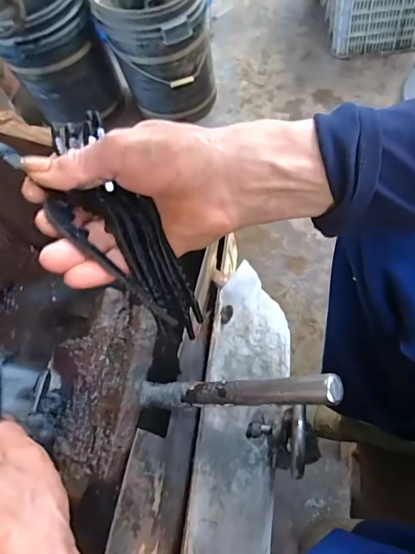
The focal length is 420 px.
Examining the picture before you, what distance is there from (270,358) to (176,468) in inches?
8.71

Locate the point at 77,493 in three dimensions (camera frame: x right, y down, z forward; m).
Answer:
(-0.098, 0.171, 0.332)

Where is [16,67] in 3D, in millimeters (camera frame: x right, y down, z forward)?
(-596, -663, 1587)

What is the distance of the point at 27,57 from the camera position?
1.533 meters

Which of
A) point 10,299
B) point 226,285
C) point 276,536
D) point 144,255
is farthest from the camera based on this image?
point 276,536

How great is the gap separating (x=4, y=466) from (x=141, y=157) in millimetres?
194

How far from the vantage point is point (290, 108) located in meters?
1.690

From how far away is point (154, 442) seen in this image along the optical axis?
1.114ft

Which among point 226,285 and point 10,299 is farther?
point 10,299

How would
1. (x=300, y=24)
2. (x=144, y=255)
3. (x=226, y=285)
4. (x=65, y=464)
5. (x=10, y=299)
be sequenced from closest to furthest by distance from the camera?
(x=144, y=255) → (x=65, y=464) → (x=226, y=285) → (x=10, y=299) → (x=300, y=24)

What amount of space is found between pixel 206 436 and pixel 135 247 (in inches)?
8.87

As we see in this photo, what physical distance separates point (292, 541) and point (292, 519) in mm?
54

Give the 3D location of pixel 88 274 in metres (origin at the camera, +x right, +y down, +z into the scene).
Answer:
(-0.071, 0.001, 0.283)

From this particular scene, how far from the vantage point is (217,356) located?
47.1 centimetres

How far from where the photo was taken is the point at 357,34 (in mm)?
1682

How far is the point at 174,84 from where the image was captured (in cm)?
159.2

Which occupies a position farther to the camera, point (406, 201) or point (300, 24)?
point (300, 24)

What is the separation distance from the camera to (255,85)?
5.912 ft

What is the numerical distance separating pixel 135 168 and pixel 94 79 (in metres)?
1.573

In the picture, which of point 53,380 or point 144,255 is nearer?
point 144,255

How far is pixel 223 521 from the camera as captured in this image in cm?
43.3

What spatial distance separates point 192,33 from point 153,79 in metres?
0.208

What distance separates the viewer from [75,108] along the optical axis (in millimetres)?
1741
